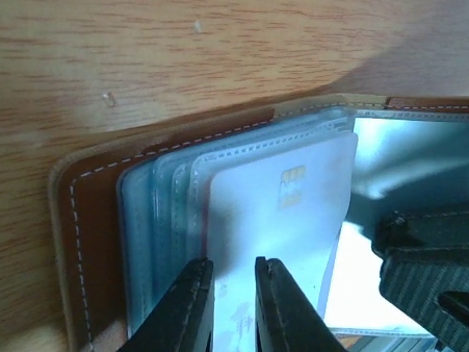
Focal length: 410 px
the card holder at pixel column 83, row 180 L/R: left
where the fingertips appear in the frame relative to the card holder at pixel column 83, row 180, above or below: below
